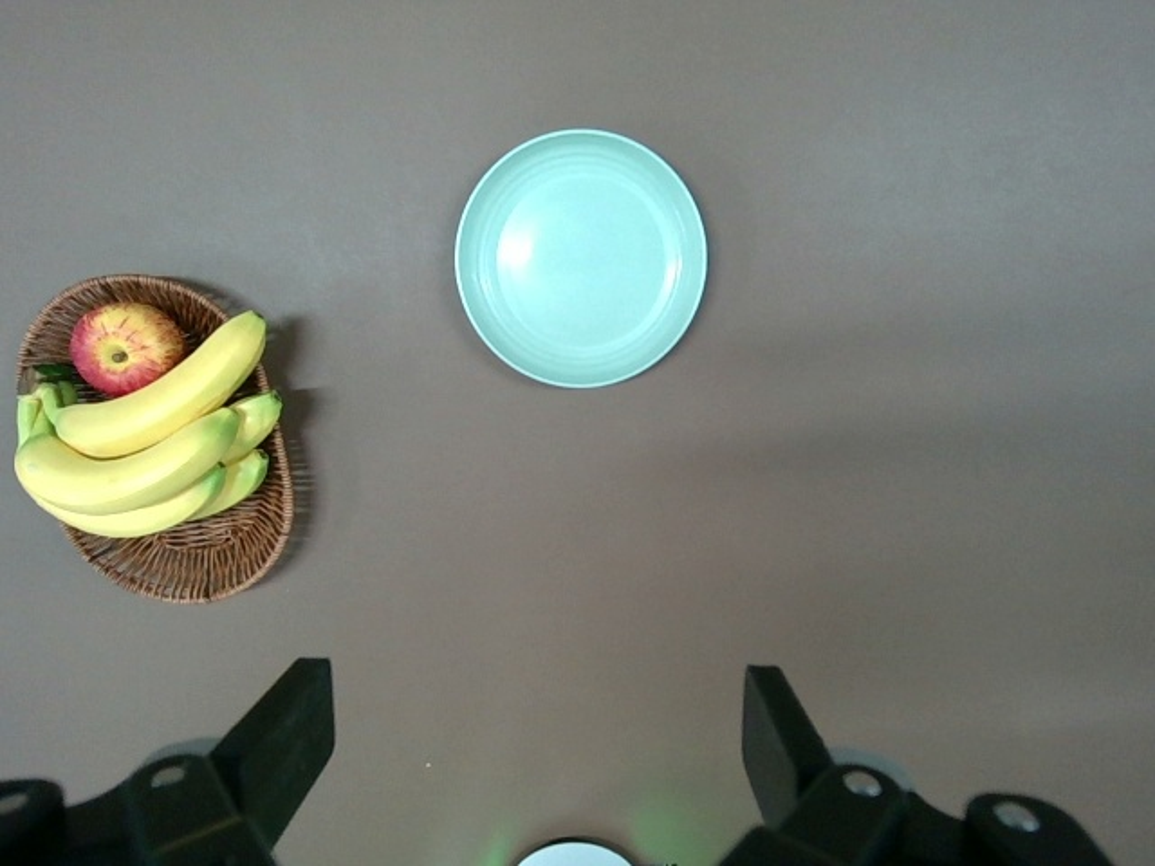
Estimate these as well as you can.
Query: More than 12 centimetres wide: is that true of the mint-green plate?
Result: Yes
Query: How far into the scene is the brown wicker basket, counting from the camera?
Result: 60.7 centimetres
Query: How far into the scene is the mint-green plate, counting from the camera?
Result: 57.2 centimetres
